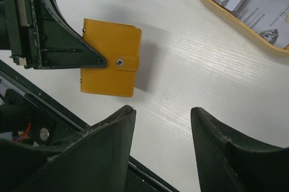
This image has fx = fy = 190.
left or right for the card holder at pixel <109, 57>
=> Left
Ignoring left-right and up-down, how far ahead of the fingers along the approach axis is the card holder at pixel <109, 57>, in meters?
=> 0.120 meters
